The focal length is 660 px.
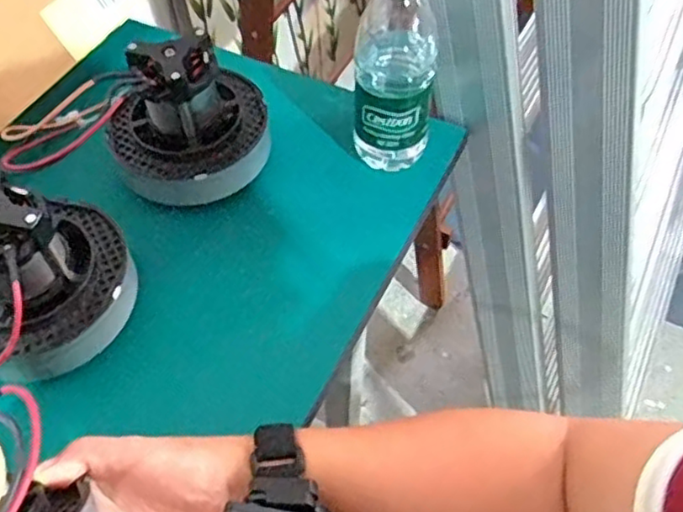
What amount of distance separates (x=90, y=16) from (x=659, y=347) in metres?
1.16

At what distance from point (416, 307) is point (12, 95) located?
96.0cm

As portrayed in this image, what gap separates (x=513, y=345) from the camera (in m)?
0.76

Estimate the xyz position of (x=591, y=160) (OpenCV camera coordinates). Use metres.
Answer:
(0.206, -0.079, 0.552)

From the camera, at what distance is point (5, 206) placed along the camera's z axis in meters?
0.38

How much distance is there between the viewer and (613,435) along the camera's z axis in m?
0.34

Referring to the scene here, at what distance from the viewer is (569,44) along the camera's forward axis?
472 millimetres

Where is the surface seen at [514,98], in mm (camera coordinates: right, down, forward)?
(140, -128, 539)

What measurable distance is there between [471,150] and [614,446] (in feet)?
1.04

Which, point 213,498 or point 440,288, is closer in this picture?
point 213,498

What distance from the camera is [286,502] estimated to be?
0.32 m

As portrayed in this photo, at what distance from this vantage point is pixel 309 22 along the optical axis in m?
1.48

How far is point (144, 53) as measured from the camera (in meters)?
0.47

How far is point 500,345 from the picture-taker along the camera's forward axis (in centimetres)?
77.5

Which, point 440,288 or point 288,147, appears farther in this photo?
point 440,288

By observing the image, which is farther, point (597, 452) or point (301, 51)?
point (301, 51)

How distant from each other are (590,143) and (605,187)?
0.167ft

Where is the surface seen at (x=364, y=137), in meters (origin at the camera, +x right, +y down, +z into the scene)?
(0.018, -0.094, 0.519)

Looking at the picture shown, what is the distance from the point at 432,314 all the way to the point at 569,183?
31.46 inches

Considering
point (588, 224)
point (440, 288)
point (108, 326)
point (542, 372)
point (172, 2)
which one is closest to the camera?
point (108, 326)

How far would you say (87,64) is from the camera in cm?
62.6

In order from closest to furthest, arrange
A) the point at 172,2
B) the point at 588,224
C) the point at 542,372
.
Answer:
the point at 588,224 → the point at 542,372 → the point at 172,2

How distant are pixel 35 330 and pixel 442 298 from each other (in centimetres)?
99.4
